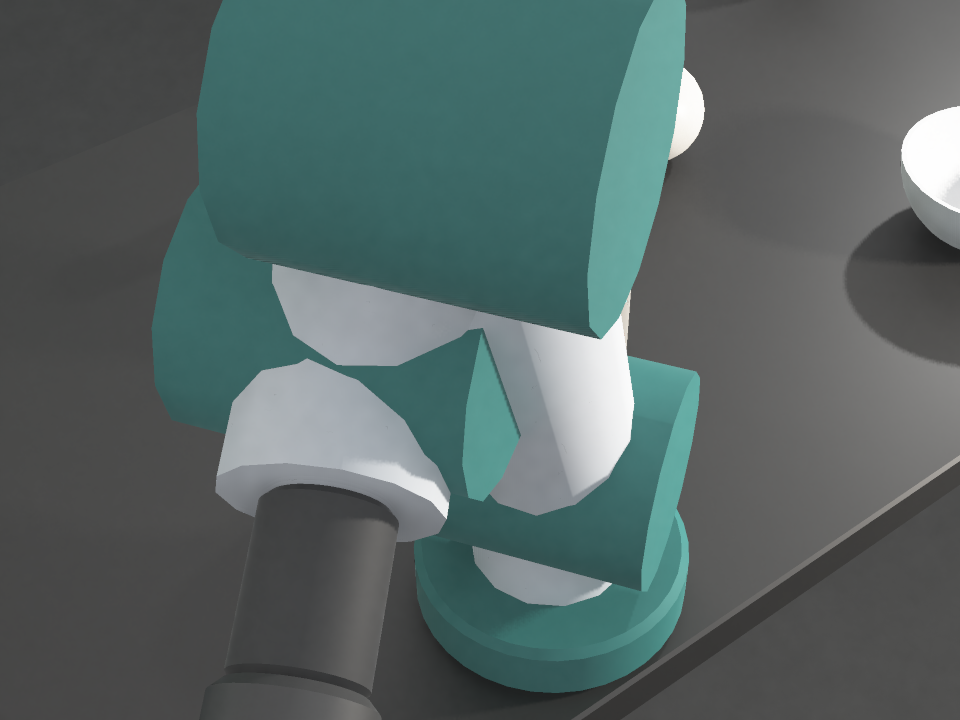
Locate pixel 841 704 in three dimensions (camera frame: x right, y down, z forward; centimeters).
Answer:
(36.8, 35.0, 158.5)

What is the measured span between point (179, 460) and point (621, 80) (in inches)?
20.75

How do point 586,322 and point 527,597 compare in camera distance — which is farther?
point 527,597

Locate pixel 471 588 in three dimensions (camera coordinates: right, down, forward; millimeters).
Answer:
(-4, 111, 760)

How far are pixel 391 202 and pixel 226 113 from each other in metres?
0.052

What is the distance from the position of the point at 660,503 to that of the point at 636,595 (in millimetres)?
78

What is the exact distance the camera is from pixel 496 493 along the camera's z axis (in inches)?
26.70

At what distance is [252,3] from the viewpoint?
424 millimetres

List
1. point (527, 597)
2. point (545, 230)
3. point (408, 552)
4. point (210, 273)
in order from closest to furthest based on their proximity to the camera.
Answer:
point (545, 230), point (210, 273), point (527, 597), point (408, 552)

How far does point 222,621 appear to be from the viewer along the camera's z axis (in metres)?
0.791

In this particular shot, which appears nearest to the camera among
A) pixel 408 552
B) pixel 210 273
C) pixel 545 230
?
pixel 545 230

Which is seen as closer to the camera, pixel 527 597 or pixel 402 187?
pixel 402 187

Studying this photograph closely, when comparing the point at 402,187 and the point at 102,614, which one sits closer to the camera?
the point at 402,187

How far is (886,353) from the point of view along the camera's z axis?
91.9 cm

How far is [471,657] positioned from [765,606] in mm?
163

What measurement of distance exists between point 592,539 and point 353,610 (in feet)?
0.666

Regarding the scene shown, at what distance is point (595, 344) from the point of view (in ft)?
1.825

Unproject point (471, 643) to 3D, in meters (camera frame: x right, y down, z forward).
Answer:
(-0.004, 0.136, 0.747)

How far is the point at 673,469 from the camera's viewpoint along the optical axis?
0.715 meters

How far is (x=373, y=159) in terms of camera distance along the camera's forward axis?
415 millimetres

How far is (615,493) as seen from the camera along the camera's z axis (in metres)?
0.675

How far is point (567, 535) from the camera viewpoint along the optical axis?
689 mm

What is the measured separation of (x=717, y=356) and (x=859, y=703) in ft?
2.600
